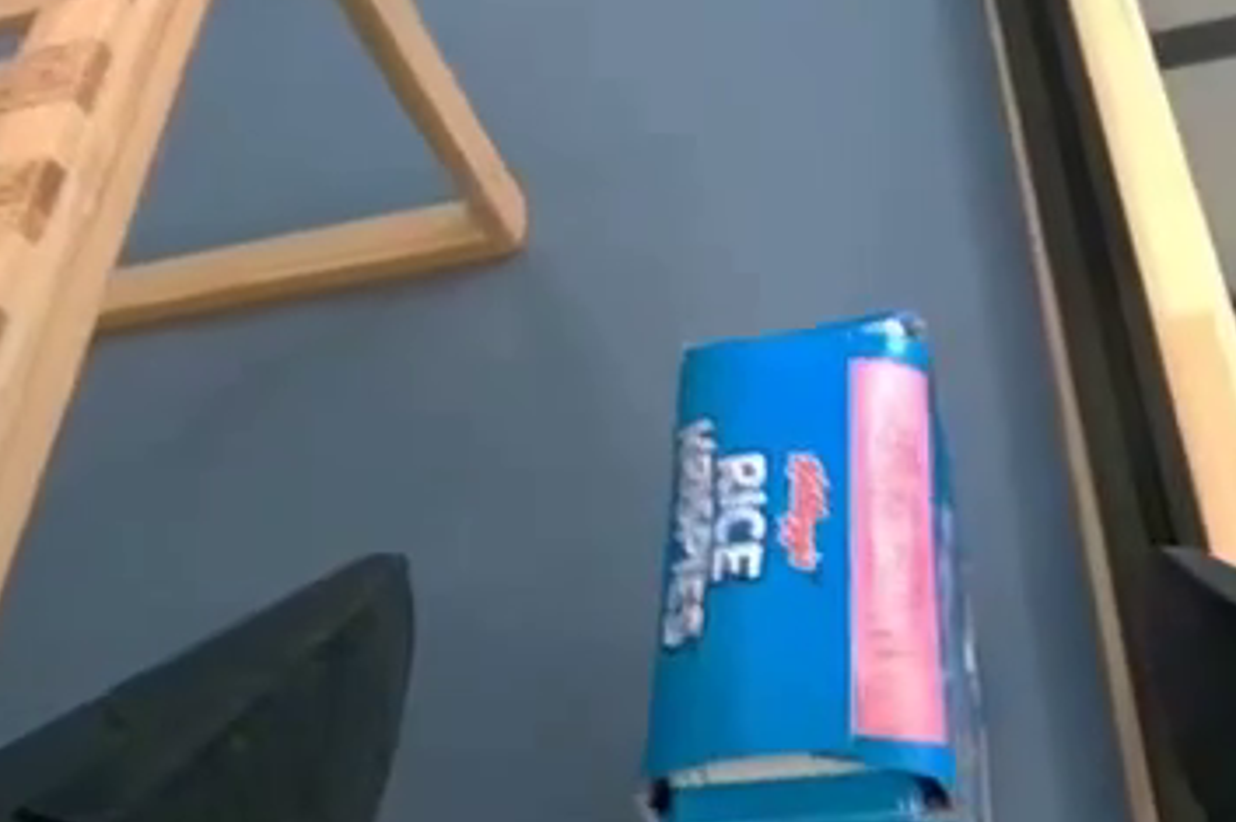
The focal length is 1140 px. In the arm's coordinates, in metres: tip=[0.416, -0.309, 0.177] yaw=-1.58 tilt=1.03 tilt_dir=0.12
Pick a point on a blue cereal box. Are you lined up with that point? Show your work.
Blue cereal box: pixel (817, 711)
Spot straight below the gripper: (844, 742)
Offset right in the image: about -0.002 m
Offset up in the image: about 0.004 m
Image right, in the arm's axes = (cos(yaw), sin(yaw)) = (cos(-1.58), sin(-1.58)) = (-0.009, -1.000)
Image up, in the arm's axes = (-sin(yaw), cos(yaw)) = (1.000, -0.009)
Move = offset right * image right + offset up * image up = -0.002 * (-0.009, -1.000) + 0.004 * (1.000, -0.009) = (0.004, 0.002) m
Target = tip + move = (0.416, -0.309) + (0.004, 0.002) = (0.420, -0.307) m
Distance to move = sqrt(0.004^2 + 0.002^2) = 0.004 m
Lined up (within 0.02 m)? 0.004 < 0.02, so yes
